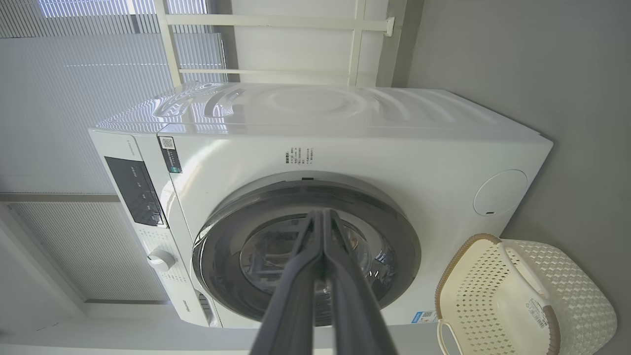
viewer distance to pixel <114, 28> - 988 millimetres
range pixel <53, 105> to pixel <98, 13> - 509 millimetres
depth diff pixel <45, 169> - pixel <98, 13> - 291 millimetres
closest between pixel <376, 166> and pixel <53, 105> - pixel <376, 166>
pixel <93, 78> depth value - 1068 millimetres
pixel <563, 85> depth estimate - 382 millimetres
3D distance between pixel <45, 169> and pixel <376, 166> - 1773 millimetres
